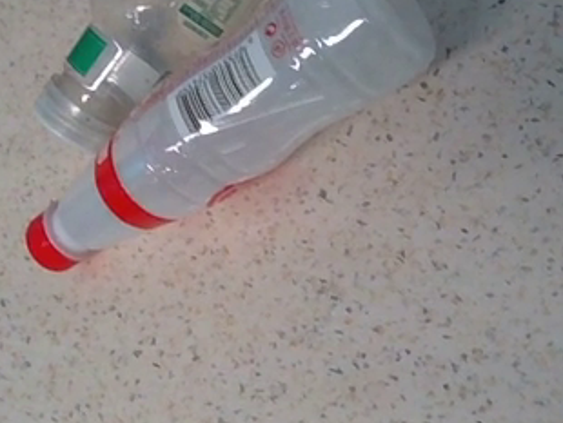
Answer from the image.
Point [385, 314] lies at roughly 26.6 centimeters from the camera.
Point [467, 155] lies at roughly 26.2 centimeters from the camera.
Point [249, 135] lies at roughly 25.9 centimeters from the camera.
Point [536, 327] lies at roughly 23.8 centimeters from the camera.
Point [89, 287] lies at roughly 34.3 centimeters from the camera.
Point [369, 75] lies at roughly 23.8 centimeters from the camera.
